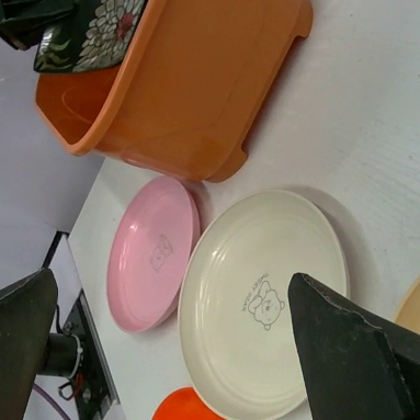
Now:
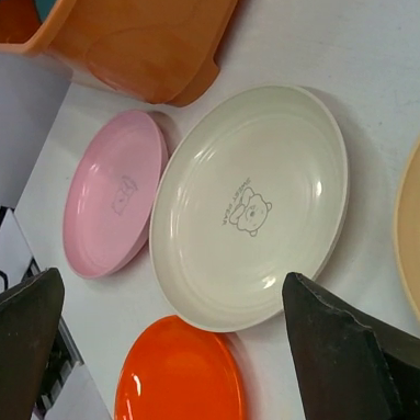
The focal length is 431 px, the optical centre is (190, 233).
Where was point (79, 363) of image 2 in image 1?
[116, 402]
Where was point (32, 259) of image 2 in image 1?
[81, 290]
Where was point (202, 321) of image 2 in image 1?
[217, 405]
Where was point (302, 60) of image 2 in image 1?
[322, 165]
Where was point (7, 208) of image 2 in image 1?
[62, 233]
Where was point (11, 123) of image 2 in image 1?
[66, 160]
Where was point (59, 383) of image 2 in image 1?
[99, 415]
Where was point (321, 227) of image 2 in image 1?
hidden
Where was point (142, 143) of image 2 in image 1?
[178, 208]
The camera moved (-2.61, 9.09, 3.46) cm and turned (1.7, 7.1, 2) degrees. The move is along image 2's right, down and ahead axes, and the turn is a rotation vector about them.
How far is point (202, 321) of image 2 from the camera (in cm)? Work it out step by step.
In image 1: (217, 405)
Lens distortion: small
Without the rotation = (217, 405) rotated by (-1.7, -7.1, -2) degrees = (170, 420)
Shift in y = 420 − 321 = 99 px
Pixels from centre = 420 − 233 = 187 px
Depth = (focal length × move down − pixels from centre × move ahead) ÷ shift = (431 × 9.09 − 187 × 3.46) ÷ 99 = (3917.79 − 647.02) ÷ 99 = 3270.77 ÷ 99 = 33.0 cm
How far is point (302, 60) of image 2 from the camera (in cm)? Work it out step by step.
In image 1: (322, 165)
Lens distortion: small
Without the rotation = (322, 165) rotated by (-1.7, -7.1, -2) degrees = (263, 176)
Shift in y = 176 − 60 = 116 px
Pixels from centre = 176 − 233 = -57 px
Depth = (focal length × move down − pixels from centre × move ahead) ÷ shift = (431 × 9.09 − (-57) × 3.46) ÷ 116 = (3917.79 − (-197.22)) ÷ 116 = 4115.01 ÷ 116 = 35.5 cm
